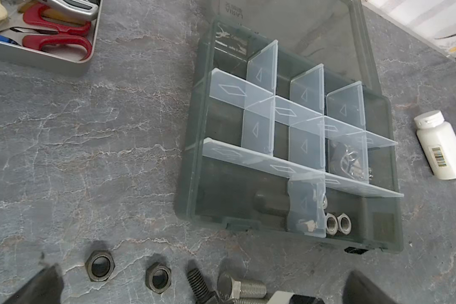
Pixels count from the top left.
My fingers vs the tool tray at (291, 114): how far apart, left to right, in inches? Positive means right. -> +4.3
Teleop check — nudging the hand 4 in forward, would it still be short of the tool tray at (291, 114)? True or false? -> True.
